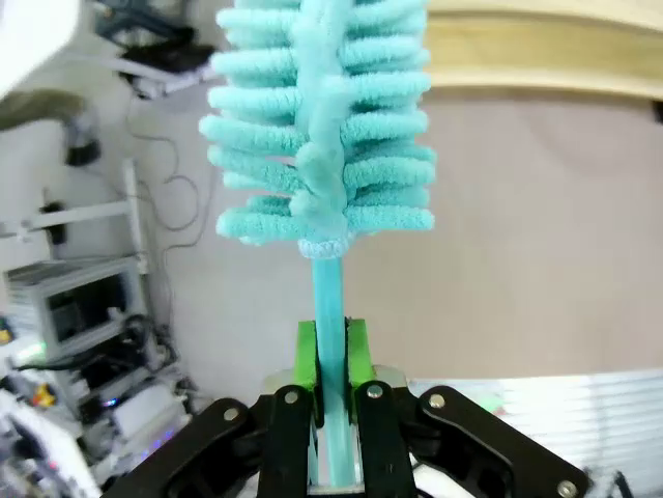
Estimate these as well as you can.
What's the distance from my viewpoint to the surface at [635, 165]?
421 millimetres
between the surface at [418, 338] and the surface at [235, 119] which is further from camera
the surface at [418, 338]
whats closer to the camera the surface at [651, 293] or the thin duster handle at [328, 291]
the thin duster handle at [328, 291]
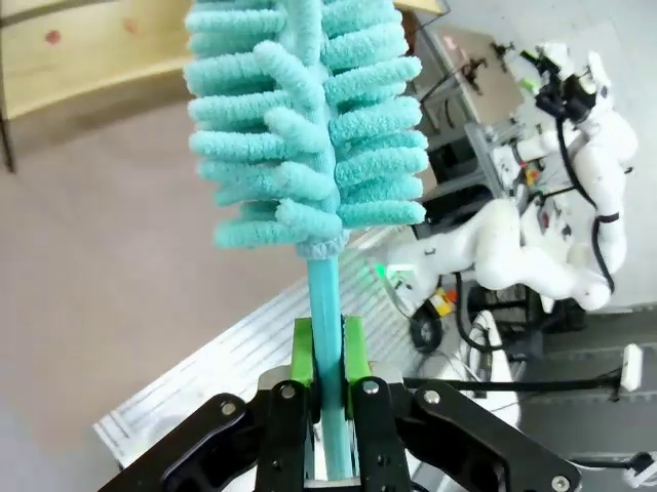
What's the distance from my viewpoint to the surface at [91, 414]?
444 millimetres
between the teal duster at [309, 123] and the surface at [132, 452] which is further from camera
the surface at [132, 452]
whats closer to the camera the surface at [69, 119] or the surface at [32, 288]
the surface at [32, 288]
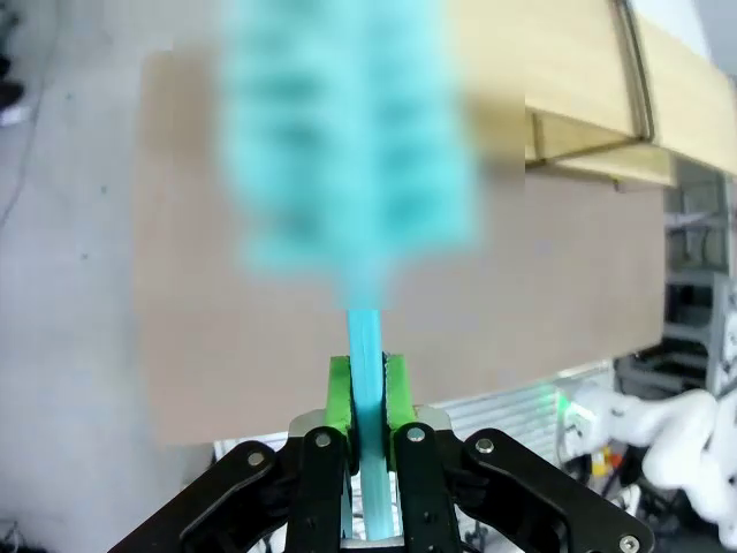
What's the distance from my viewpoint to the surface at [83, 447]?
1016 millimetres
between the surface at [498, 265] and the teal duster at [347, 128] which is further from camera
the surface at [498, 265]
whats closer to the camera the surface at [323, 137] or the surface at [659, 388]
the surface at [323, 137]
